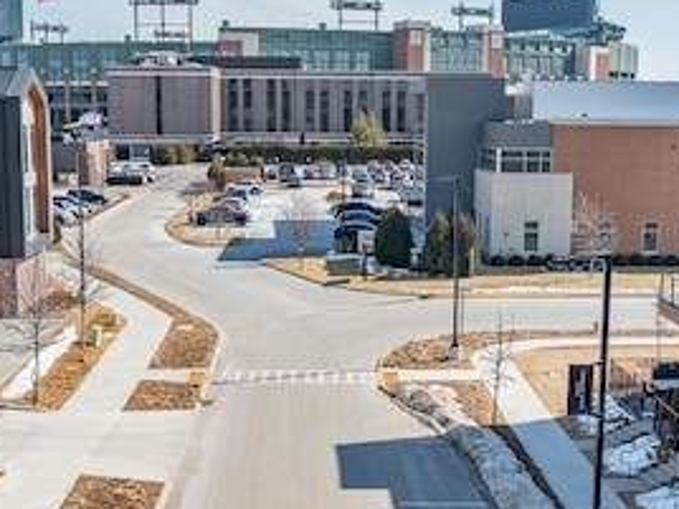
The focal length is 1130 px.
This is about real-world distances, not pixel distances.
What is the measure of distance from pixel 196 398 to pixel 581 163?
101ft

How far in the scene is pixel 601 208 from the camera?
56526 millimetres

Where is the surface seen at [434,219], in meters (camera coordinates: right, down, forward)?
(4.65, -1.71, 55.50)

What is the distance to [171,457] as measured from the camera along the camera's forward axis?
87.2 ft

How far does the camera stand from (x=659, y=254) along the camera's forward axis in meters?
57.8

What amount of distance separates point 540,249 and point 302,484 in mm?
34107

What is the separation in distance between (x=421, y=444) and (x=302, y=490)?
4.57 m

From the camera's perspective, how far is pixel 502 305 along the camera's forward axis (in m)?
47.0

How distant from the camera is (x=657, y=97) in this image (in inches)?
2362

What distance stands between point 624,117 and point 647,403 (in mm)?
30503

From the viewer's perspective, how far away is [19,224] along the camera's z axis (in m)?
41.6

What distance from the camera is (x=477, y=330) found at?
1658 inches

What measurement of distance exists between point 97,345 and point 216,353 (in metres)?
4.08

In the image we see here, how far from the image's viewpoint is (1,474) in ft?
81.3

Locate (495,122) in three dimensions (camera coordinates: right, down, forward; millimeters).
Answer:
(7861, -6617, 57340)

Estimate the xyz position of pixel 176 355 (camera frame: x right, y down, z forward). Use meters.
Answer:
(-5.35, 3.33, 37.04)

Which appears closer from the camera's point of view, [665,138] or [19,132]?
[19,132]

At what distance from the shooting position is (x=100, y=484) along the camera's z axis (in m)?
24.2

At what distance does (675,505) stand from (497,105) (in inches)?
1496

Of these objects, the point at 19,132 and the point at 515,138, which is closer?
the point at 19,132
